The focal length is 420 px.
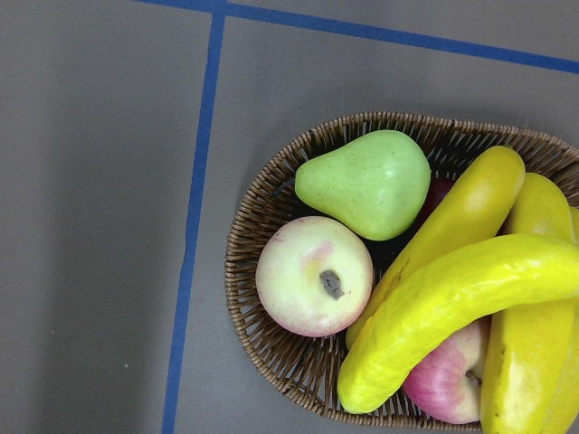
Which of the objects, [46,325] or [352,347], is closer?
[352,347]

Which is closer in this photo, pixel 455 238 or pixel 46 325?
pixel 455 238

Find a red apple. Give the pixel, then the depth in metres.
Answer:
[449, 384], 0.272 metres

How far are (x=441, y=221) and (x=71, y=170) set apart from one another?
27.6 cm

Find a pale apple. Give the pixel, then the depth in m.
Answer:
(312, 276), 0.265 m

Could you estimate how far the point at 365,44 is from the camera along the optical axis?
1.093 ft

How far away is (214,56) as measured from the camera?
0.327 meters

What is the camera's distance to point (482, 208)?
0.831ft

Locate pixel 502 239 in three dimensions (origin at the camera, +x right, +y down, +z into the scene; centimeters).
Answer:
(11.7, 1.3, 22.8)

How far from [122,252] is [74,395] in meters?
0.125

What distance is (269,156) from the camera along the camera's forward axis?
335mm

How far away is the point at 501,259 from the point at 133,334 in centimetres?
27.7

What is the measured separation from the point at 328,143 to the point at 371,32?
0.340ft

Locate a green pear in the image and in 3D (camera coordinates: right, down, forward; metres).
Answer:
(365,181), at (0.049, -0.022, 0.270)

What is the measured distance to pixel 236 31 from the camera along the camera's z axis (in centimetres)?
32.6

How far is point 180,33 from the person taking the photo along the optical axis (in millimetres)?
323

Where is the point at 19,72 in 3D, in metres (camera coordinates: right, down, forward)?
(-0.207, -0.109, 0.318)

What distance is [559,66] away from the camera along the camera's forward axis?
0.344 metres

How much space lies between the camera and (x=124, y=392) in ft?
1.121

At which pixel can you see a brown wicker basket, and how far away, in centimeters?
[271, 357], 31.1 centimeters

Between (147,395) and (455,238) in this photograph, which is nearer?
(455,238)
